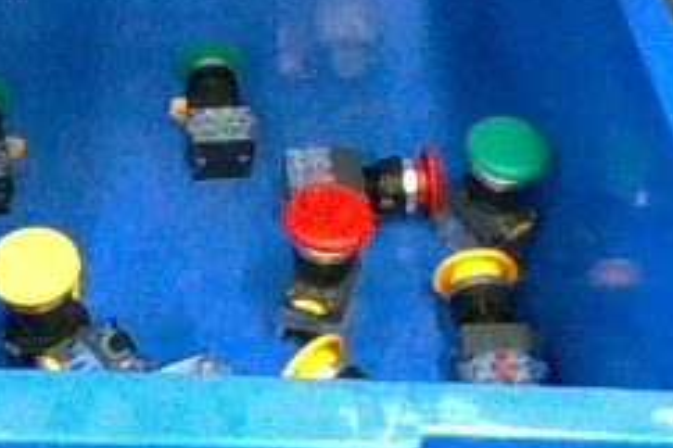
> Find the true width of the red-capped button located at (326, 218). Give it in centimeters.
4.2
